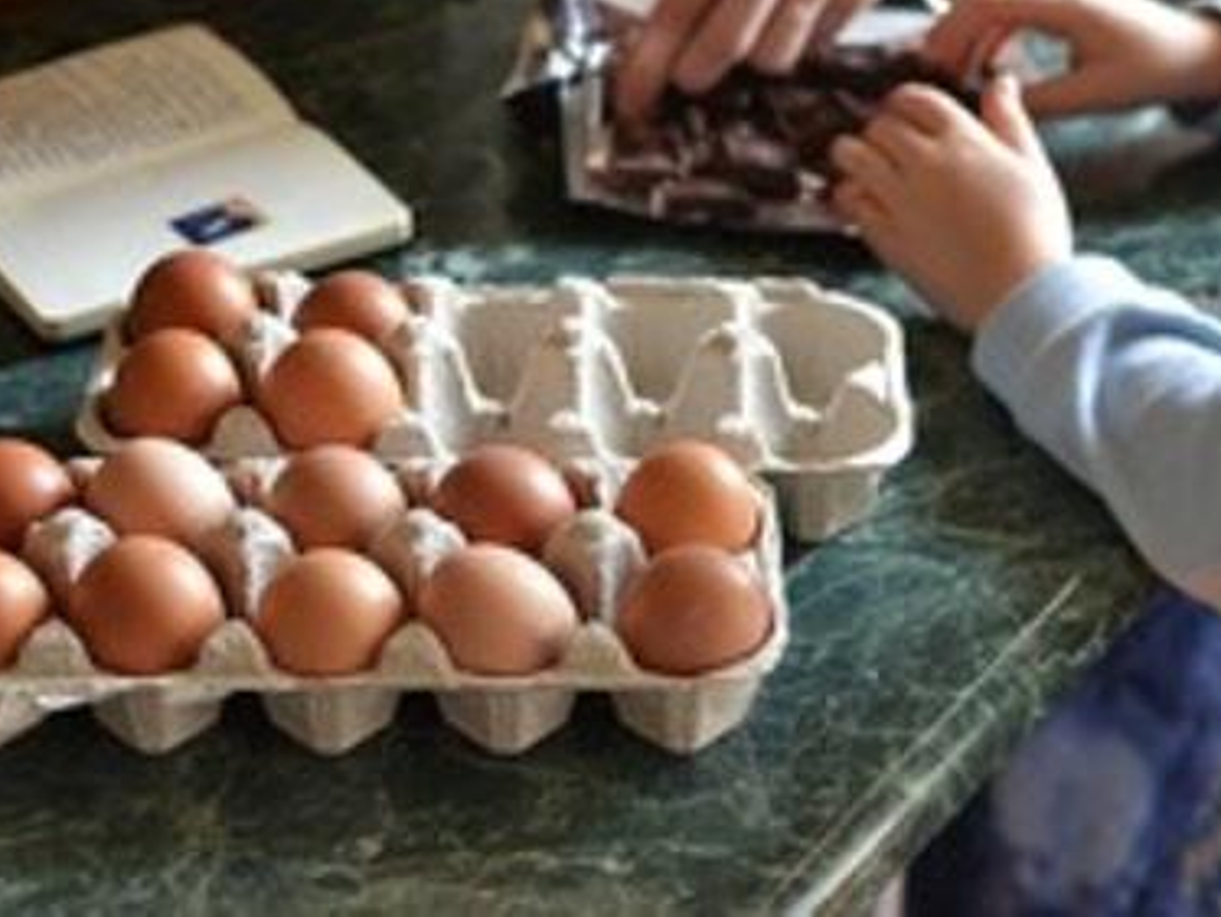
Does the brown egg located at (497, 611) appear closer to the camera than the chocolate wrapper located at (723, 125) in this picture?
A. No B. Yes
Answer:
B
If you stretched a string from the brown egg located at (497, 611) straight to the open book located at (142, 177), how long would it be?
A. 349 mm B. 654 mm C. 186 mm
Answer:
A
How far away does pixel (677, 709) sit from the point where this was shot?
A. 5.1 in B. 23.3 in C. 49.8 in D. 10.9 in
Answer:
C
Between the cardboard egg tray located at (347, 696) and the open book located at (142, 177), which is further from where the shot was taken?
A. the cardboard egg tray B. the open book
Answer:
B
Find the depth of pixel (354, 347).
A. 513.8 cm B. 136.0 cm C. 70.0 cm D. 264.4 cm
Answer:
B
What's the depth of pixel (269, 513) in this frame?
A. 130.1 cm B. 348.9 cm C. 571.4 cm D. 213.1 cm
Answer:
A
